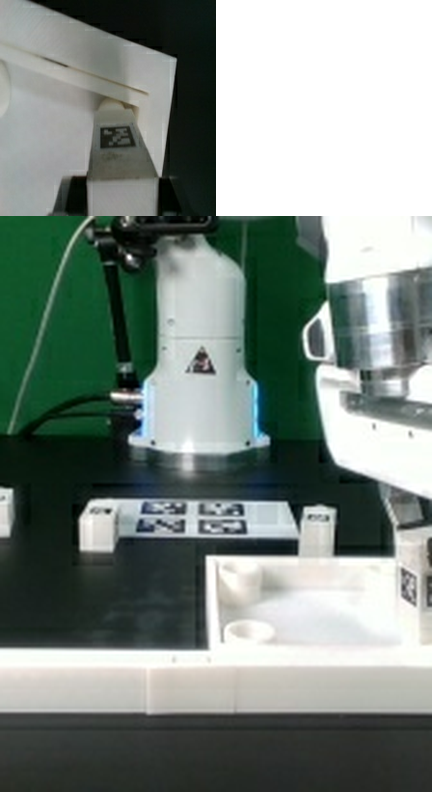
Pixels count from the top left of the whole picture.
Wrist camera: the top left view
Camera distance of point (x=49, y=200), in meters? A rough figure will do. 0.16 m.
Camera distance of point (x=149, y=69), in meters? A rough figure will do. 0.13 m.
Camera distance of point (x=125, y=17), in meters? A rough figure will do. 0.15 m.
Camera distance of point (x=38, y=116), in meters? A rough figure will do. 0.15 m.
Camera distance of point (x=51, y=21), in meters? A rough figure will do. 0.12 m.
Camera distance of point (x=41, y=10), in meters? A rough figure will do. 0.12 m.
